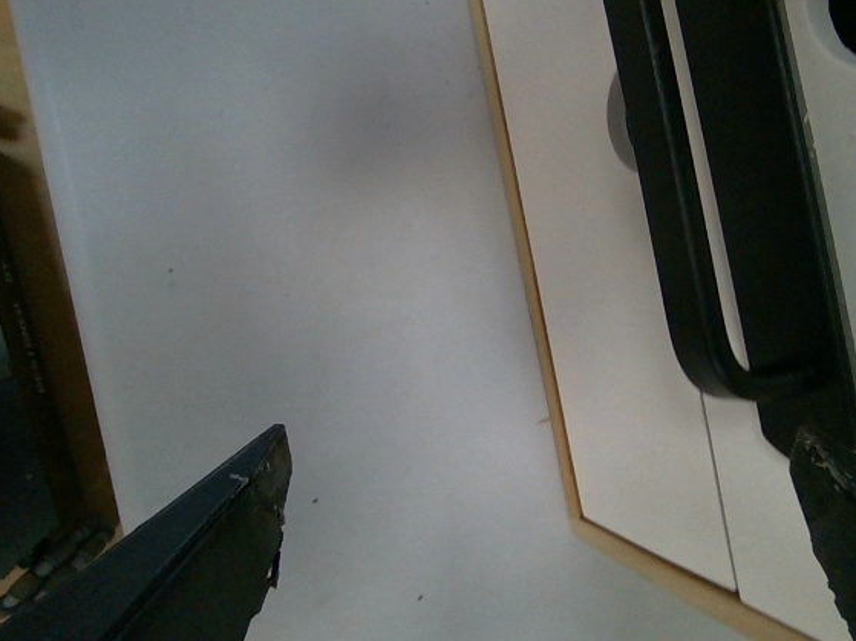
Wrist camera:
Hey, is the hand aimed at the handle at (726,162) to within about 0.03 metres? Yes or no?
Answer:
No.
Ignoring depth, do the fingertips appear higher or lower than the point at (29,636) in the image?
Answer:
Higher.
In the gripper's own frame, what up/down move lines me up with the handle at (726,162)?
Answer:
0.024 metres up.
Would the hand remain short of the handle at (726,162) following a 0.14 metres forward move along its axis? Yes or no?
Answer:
No.
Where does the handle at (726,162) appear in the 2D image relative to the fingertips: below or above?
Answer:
Above.
